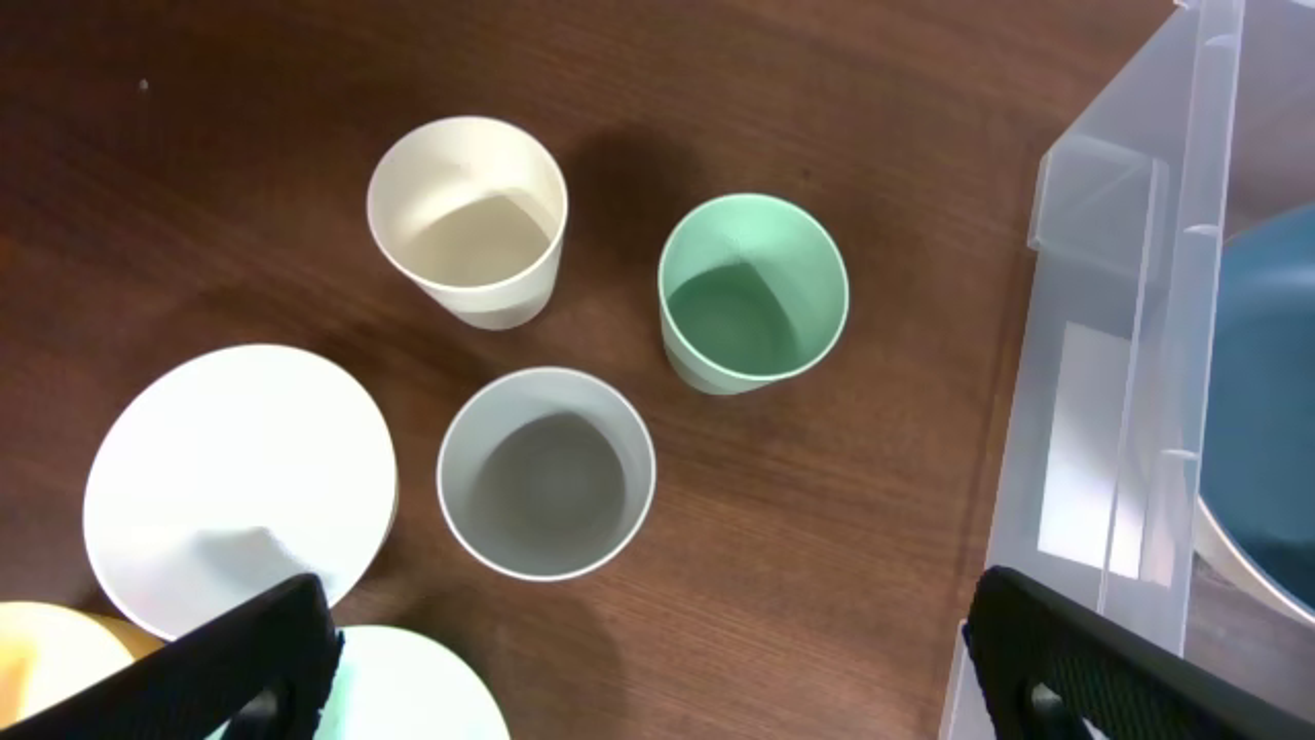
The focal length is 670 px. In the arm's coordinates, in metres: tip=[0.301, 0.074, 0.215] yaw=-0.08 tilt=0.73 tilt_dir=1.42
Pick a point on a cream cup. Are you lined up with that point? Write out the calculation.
Cream cup: pixel (471, 218)
Going straight down, the gripper lands at: (623, 572)
Gap right in the image: about -0.078 m
Gap up in the image: about 0.164 m
Image right, in the arm's axes = (cos(yaw), sin(yaw)) = (cos(-0.08), sin(-0.08)) = (0.997, -0.080)
Image up, in the arm's axes = (-sin(yaw), cos(yaw)) = (0.080, 0.997)
Move = gap right * image right + gap up * image up = -0.078 * (0.997, -0.080) + 0.164 * (0.080, 0.997) = (-0.065, 0.170) m
Target = tip + move = (0.301, 0.074) + (-0.065, 0.170) = (0.236, 0.244) m
Distance to move = sqrt((-0.065)^2 + 0.170^2) = 0.182 m
Lined up (within 0.02 m)? 0.182 >= 0.02, so no
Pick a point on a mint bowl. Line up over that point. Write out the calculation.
Mint bowl: pixel (401, 695)
Going straight down, the gripper lands at: (623, 572)
Gap right in the image: about -0.097 m
Gap up in the image: about -0.055 m
Image right, in the arm's axes = (cos(yaw), sin(yaw)) = (cos(-0.08), sin(-0.08)) = (0.997, -0.080)
Image up, in the arm's axes = (-sin(yaw), cos(yaw)) = (0.080, 0.997)
Move = gap right * image right + gap up * image up = -0.097 * (0.997, -0.080) + (-0.055) * (0.080, 0.997) = (-0.101, -0.047) m
Target = tip + move = (0.301, 0.074) + (-0.101, -0.047) = (0.200, 0.027) m
Distance to move = sqrt((-0.101)^2 + (-0.047)^2) = 0.111 m
Lined up before moving (within 0.02 m)? 0.111 >= 0.02, so no
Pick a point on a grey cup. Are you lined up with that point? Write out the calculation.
Grey cup: pixel (547, 473)
Going straight down, the gripper lands at: (623, 572)
Gap right in the image: about -0.038 m
Gap up in the image: about 0.045 m
Image right, in the arm's axes = (cos(yaw), sin(yaw)) = (cos(-0.08), sin(-0.08)) = (0.997, -0.080)
Image up, in the arm's axes = (-sin(yaw), cos(yaw)) = (0.080, 0.997)
Move = gap right * image right + gap up * image up = -0.038 * (0.997, -0.080) + 0.045 * (0.080, 0.997) = (-0.034, 0.048) m
Target = tip + move = (0.301, 0.074) + (-0.034, 0.048) = (0.267, 0.122) m
Distance to move = sqrt((-0.034)^2 + 0.048^2) = 0.059 m
Lined up (within 0.02 m)? 0.059 >= 0.02, so no
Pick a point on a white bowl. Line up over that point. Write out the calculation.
White bowl: pixel (235, 490)
Going straight down, the gripper lands at: (623, 572)
Gap right in the image: about -0.181 m
Gap up in the image: about 0.034 m
Image right, in the arm's axes = (cos(yaw), sin(yaw)) = (cos(-0.08), sin(-0.08)) = (0.997, -0.080)
Image up, in the arm's axes = (-sin(yaw), cos(yaw)) = (0.080, 0.997)
Move = gap right * image right + gap up * image up = -0.181 * (0.997, -0.080) + 0.034 * (0.080, 0.997) = (-0.178, 0.048) m
Target = tip + move = (0.301, 0.074) + (-0.178, 0.048) = (0.123, 0.122) m
Distance to move = sqrt((-0.178)^2 + 0.048^2) = 0.184 m
Lined up before moving (within 0.02 m)? 0.184 >= 0.02, so no
